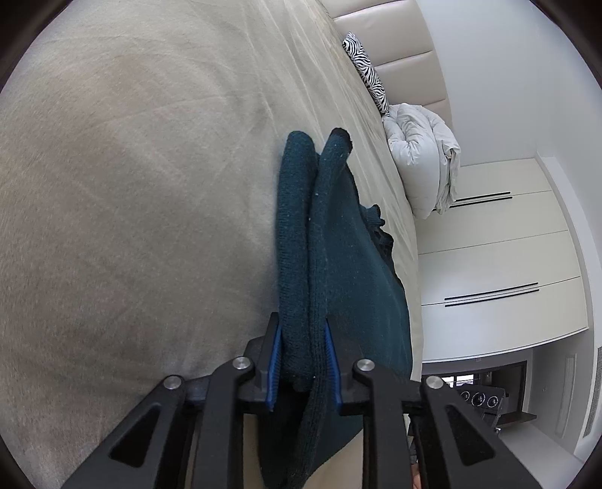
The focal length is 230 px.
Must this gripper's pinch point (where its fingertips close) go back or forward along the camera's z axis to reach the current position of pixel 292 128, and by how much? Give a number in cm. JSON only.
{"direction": "forward", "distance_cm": 2.8}

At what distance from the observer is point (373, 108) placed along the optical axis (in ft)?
3.265

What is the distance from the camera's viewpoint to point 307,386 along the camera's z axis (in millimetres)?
102

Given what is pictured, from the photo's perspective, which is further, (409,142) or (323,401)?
(409,142)

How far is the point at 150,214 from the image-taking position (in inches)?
2.46

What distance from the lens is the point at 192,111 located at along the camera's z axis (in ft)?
0.255

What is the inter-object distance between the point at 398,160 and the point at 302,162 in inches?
47.24

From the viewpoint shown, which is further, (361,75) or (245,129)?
(361,75)

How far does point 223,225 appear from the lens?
0.302 ft

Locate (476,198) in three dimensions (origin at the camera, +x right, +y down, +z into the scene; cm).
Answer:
(188.1, -66.9, 190.0)

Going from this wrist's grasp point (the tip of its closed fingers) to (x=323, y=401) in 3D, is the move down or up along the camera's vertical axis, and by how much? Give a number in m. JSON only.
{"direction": "down", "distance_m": 0.037}

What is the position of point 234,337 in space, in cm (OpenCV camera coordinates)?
(-2.8, 3.2, 9.1)

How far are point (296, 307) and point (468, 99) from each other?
7.708ft

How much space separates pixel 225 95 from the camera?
0.315 feet

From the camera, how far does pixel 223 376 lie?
0.218 ft

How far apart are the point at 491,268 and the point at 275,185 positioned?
2.330 metres

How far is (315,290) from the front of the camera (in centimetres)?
12.3

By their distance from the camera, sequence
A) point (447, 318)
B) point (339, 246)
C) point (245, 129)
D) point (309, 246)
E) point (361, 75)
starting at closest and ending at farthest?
point (245, 129), point (309, 246), point (339, 246), point (361, 75), point (447, 318)

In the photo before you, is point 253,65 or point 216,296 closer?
point 216,296

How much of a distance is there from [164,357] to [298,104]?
0.700 ft

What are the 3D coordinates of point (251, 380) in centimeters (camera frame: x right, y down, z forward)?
(-1.7, 4.2, 7.2)

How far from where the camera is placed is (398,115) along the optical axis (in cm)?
118.8

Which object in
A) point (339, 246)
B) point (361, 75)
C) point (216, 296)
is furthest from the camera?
point (361, 75)

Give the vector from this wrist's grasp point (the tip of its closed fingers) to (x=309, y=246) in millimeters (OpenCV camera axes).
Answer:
(5, -43, 4)

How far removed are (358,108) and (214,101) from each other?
55.2cm

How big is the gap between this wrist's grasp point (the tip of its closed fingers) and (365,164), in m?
0.355

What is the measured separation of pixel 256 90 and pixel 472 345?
2232 millimetres
